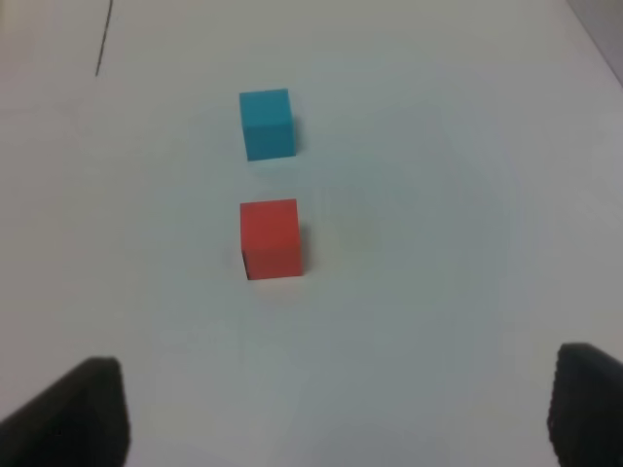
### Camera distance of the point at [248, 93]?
47.9 centimetres

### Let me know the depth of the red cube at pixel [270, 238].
38.8 centimetres

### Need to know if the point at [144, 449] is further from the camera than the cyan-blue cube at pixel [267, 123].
No

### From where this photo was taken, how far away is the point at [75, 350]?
39.0 centimetres

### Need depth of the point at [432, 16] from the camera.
61.3 centimetres

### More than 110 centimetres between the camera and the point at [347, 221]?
No

